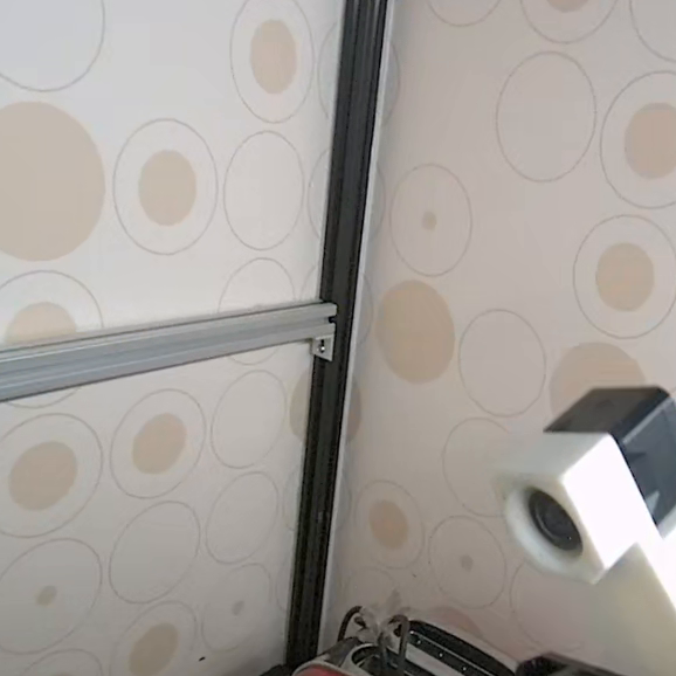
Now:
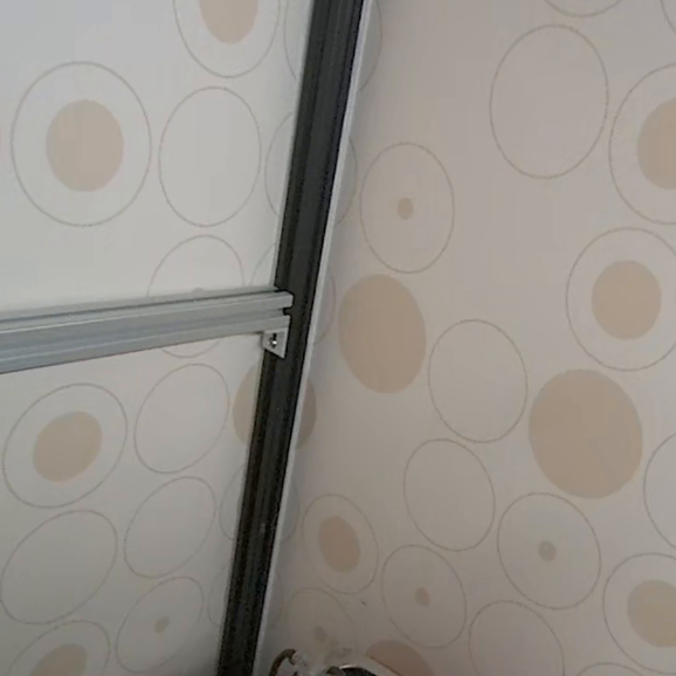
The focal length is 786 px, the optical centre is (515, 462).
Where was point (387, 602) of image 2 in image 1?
[435, 572]
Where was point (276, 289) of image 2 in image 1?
[322, 301]
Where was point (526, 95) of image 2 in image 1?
[527, 112]
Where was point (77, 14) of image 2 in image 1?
[159, 80]
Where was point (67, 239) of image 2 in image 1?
[155, 265]
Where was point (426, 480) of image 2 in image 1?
[463, 456]
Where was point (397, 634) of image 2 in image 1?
[446, 600]
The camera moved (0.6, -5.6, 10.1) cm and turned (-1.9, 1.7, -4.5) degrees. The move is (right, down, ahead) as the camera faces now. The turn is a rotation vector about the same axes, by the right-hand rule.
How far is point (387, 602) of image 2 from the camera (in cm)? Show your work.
Match in image 1: (435, 572)
Lens distortion: small, but non-square pixels can throw off triangulation
Estimated depth ≈ 82.6 cm
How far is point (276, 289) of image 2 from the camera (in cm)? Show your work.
Match in image 1: (322, 301)
Lens distortion: small, but non-square pixels can throw off triangulation
Estimated depth ≈ 75.9 cm
